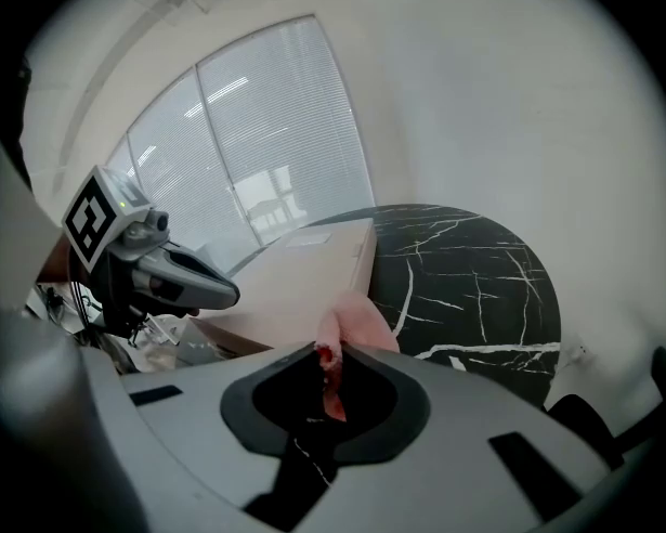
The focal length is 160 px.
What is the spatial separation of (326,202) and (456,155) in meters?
0.949

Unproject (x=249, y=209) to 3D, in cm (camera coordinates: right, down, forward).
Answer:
(-71.6, -48.4, 126.9)

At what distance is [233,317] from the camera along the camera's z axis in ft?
0.572

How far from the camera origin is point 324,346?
0.094m

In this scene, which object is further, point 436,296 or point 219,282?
point 436,296

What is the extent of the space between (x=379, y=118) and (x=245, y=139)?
3.403 feet

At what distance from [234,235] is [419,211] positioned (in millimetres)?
1498

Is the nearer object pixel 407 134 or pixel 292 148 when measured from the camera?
pixel 407 134

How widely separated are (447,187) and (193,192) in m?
1.961

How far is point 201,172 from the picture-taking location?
3.510ft

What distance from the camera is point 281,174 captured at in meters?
1.152

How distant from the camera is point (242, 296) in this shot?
213mm

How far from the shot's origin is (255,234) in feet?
4.520

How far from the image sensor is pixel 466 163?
0.527m

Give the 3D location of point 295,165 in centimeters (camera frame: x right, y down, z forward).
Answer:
(-29.4, -78.2, 112.3)

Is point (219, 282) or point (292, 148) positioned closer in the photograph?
point (219, 282)

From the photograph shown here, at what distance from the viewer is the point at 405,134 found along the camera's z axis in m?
0.887

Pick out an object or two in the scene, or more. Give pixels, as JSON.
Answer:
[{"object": "cloth", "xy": [355, 317]}]
